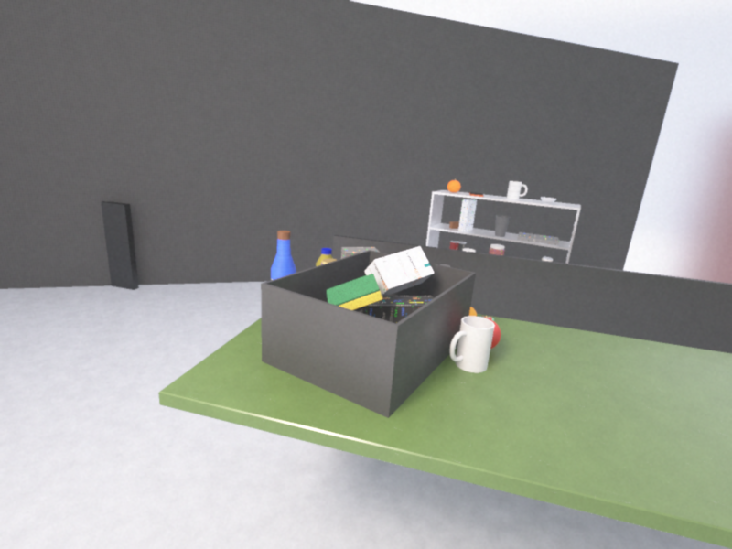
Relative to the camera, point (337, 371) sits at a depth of 28 in.
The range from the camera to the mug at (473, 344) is 32 in.
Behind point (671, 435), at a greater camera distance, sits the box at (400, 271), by 9 in.
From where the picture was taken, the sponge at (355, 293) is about 32 in away.
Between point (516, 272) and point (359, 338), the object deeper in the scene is point (516, 272).
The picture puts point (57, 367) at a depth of 88 in.
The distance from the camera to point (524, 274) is 55 in.
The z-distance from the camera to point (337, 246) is 61 in.
